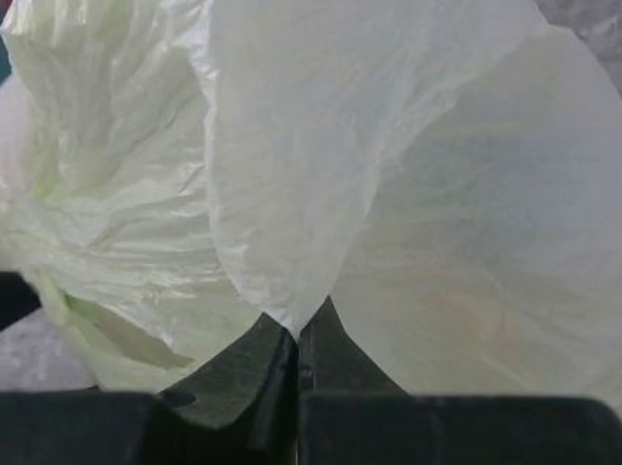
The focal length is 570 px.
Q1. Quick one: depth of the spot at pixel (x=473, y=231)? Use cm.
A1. Around 17.7 cm.

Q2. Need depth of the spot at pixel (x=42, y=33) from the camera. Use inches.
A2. Around 7.2 in.

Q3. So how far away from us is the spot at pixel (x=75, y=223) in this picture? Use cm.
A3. Around 19.3 cm.

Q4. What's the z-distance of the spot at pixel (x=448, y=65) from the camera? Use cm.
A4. Around 16.2 cm.

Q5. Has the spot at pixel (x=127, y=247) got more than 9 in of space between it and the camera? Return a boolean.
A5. False

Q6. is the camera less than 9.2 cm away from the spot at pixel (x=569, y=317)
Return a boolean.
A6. False

